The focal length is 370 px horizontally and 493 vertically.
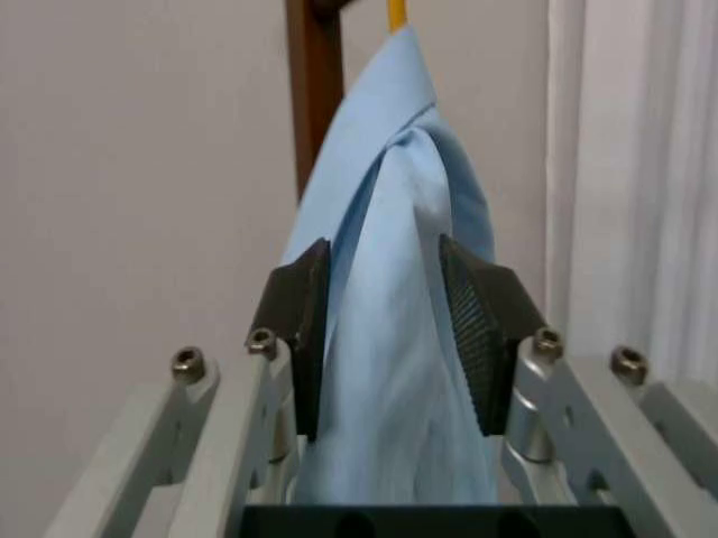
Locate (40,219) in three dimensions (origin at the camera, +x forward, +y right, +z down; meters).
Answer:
(0.388, -0.338, -0.042)

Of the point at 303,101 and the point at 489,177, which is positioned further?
the point at 489,177

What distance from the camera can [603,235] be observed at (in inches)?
20.43

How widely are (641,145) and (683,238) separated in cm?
10.2

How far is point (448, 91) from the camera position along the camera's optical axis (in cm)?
52.8

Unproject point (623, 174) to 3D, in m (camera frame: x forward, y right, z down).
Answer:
(0.488, 0.363, -0.098)

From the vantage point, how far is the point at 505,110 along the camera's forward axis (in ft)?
1.819

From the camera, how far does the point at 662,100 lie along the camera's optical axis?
1.462 feet

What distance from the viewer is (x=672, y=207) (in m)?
0.453

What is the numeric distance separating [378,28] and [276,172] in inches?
8.21

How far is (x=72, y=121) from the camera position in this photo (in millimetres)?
391

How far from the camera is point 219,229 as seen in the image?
0.446 metres

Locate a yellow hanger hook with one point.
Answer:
(398, 12)

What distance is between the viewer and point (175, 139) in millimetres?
425

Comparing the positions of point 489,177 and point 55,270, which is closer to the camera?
point 55,270

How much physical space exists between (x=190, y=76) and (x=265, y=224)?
0.154 meters

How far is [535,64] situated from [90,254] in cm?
64.2
